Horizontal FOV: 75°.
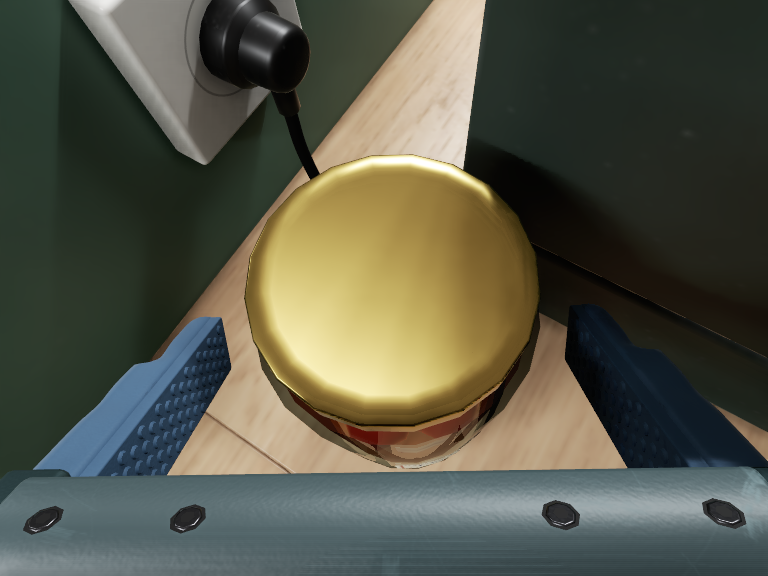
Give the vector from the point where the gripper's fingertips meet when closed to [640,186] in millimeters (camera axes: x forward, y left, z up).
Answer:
(1, -82, 50)

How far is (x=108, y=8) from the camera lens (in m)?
0.157

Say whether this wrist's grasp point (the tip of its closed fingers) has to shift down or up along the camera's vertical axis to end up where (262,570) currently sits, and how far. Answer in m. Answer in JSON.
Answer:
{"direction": "down", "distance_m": 0.018}

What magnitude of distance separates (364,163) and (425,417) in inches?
3.09

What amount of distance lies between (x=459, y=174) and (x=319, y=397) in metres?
0.077

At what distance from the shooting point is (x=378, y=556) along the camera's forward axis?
61 millimetres

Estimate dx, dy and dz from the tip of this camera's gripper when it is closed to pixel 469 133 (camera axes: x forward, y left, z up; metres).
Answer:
(0.027, -0.030, 0.075)

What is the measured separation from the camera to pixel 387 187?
0.151 meters

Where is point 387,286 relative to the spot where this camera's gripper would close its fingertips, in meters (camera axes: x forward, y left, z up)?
(-0.024, 0.002, 0.017)

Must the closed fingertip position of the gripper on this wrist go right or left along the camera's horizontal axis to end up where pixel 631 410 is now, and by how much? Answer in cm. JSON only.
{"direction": "right", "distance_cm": 5.3}

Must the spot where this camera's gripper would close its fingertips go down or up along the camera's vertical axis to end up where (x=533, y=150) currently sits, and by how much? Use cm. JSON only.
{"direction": "up", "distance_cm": 6.6}

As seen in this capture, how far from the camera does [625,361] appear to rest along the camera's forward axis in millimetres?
123

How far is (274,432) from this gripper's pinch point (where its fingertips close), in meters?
0.151

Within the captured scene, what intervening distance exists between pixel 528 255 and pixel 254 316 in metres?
0.078

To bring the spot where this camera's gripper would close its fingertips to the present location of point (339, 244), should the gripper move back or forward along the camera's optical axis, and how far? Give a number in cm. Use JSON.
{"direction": "back", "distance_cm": 1.8}

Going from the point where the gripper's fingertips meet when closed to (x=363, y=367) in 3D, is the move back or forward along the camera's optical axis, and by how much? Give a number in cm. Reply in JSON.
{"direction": "back", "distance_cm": 3.2}

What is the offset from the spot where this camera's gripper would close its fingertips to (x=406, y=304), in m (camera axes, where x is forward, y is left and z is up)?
(-0.027, -0.003, 0.012)

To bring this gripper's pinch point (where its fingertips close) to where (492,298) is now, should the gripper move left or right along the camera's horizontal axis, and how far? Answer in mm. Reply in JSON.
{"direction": "right", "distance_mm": 26}

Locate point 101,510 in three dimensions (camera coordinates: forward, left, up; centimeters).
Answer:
(7.1, 4.0, -3.2)

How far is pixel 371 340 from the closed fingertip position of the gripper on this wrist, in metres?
0.031
